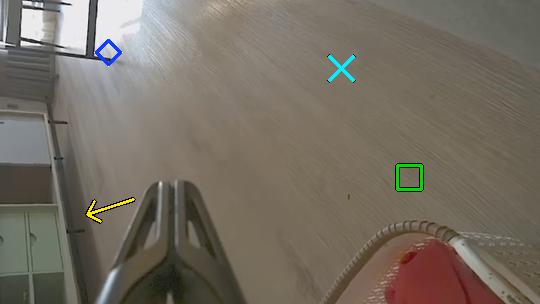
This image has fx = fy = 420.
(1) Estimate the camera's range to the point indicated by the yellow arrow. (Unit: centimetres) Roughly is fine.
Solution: 225 centimetres.
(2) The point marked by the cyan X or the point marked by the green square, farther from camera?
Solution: The point marked by the cyan X.
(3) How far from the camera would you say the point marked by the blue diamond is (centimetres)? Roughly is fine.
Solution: 193 centimetres.
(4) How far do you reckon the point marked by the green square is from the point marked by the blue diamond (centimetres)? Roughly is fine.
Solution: 172 centimetres.
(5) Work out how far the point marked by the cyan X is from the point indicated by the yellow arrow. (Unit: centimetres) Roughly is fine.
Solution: 197 centimetres.
